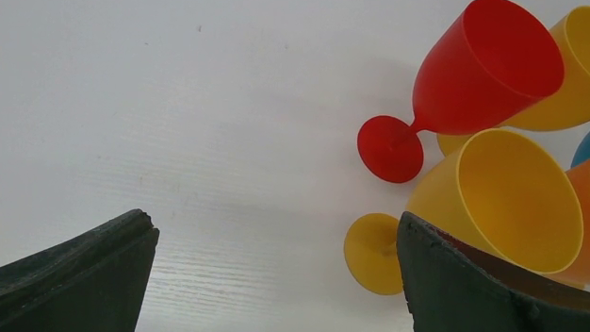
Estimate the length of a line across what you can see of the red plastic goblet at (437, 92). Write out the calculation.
Physical size ≈ 18.3 cm
Edge pixels: (357, 141), (545, 27)
Apparent size = √((545 - 357)² + (141 - 27)²) = 220 px
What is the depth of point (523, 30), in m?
0.294
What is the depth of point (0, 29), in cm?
35.9
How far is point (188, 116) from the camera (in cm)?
37.5
